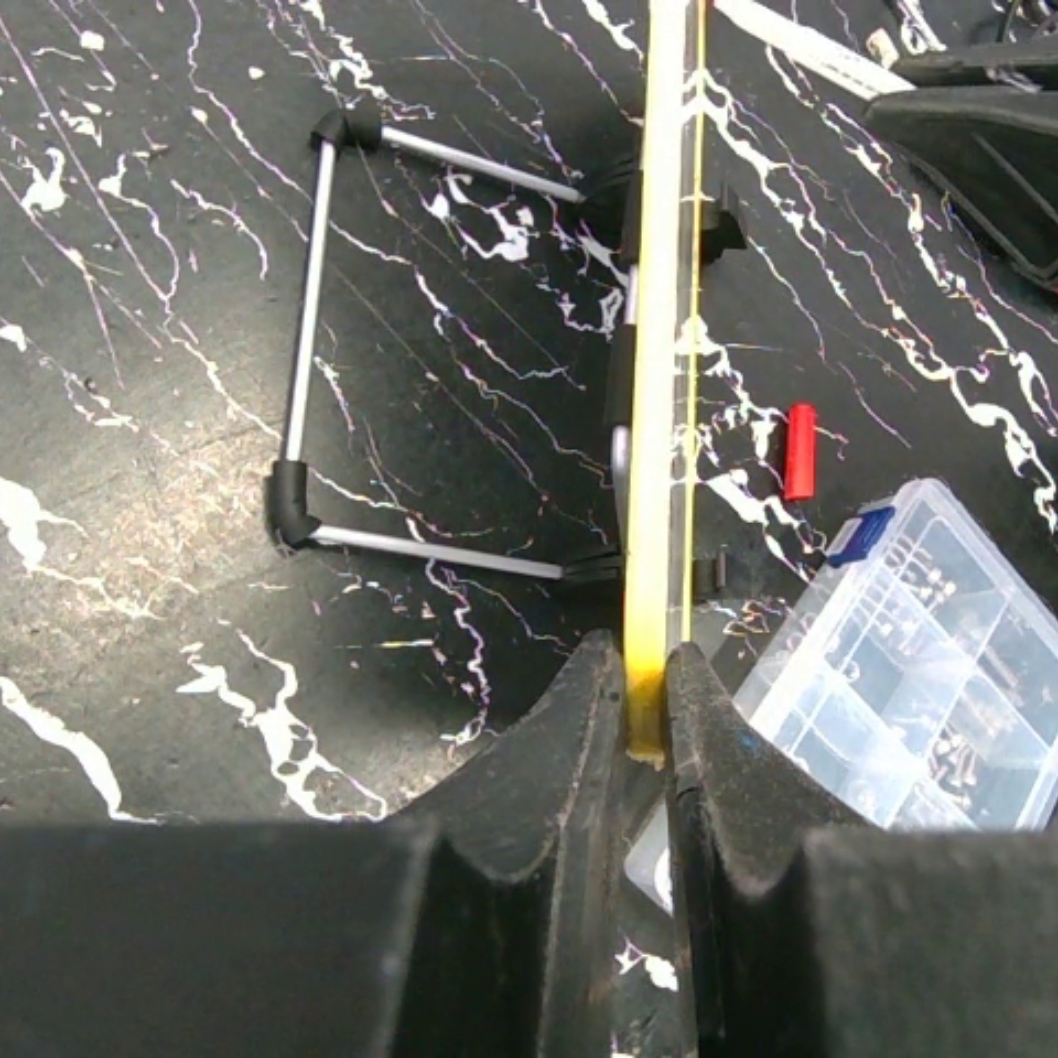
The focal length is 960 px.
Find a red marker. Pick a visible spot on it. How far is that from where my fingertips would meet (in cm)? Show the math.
Where the fingertips would meet: at (642, 652), depth ≈ 14.9 cm
Red marker: at (801, 424), depth ≈ 40.7 cm
Ahead = object depth - fingertip depth = 40.7 - 14.9 = 25.8 cm
Right of the fingertips ≈ 6.4 cm
Down from the fingertips ≈ -6.6 cm
Total distance = √(ahead² + right² + down²) = √(25.8² + 6.4² + (-6.6)²) = 27.4 cm
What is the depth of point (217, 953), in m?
0.03
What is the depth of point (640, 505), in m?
0.14
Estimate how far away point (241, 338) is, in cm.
30.5
